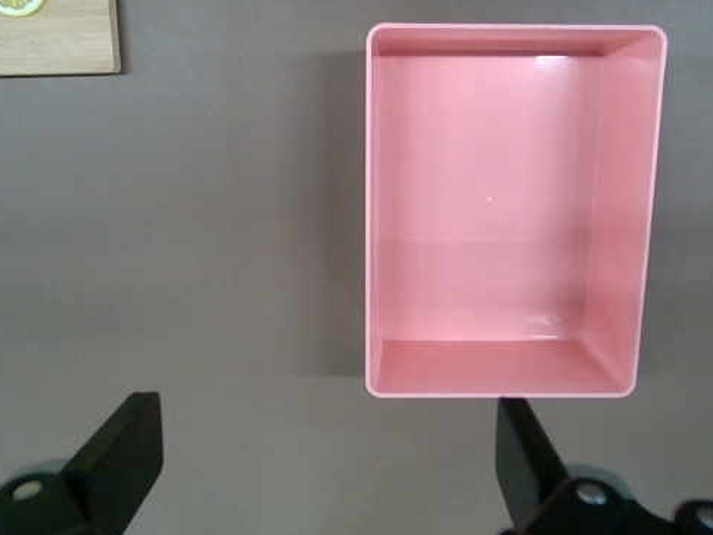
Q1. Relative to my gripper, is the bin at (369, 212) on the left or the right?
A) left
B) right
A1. B

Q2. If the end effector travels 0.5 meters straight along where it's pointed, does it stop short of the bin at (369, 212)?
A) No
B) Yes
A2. A

